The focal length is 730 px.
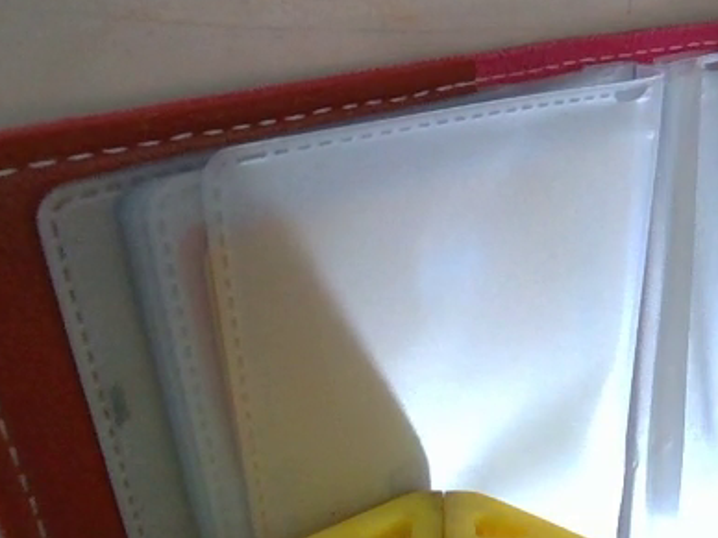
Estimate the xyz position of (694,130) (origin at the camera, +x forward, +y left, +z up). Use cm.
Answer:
(10.0, -4.8, 2.0)

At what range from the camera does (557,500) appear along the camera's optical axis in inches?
4.26

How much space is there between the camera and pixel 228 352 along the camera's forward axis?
76 mm

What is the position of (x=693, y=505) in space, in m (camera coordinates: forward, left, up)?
(0.133, -0.063, -0.045)

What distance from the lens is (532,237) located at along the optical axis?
90 millimetres

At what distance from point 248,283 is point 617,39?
57mm

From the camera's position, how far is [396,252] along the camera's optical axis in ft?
0.267

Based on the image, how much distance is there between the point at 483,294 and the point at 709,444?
70 mm

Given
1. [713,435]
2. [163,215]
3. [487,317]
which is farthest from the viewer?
[713,435]

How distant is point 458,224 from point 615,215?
27 mm

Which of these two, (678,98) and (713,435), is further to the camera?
(713,435)

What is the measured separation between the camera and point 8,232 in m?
0.067

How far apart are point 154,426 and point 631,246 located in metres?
0.067

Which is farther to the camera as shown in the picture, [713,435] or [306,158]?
[713,435]

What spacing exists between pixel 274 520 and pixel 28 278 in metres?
0.039

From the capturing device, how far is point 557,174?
0.089 m

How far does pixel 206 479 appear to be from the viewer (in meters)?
0.080

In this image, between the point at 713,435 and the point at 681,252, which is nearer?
the point at 681,252

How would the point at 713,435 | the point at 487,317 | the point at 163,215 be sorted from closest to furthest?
the point at 163,215 → the point at 487,317 → the point at 713,435

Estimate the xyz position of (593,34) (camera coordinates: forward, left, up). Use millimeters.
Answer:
(93, -31, 31)

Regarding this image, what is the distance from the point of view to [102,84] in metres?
0.070

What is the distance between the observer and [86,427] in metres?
0.075
